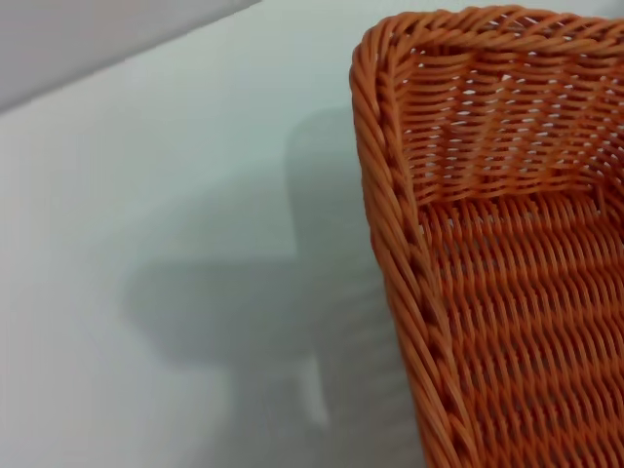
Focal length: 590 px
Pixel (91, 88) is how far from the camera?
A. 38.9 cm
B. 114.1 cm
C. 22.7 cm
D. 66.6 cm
A.
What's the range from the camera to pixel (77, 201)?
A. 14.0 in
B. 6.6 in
A.
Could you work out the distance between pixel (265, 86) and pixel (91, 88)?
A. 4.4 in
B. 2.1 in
A.
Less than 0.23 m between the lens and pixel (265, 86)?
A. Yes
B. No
B.
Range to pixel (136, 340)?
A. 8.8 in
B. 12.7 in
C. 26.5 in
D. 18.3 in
B.
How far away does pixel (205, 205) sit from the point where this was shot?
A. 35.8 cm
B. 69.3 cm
A.
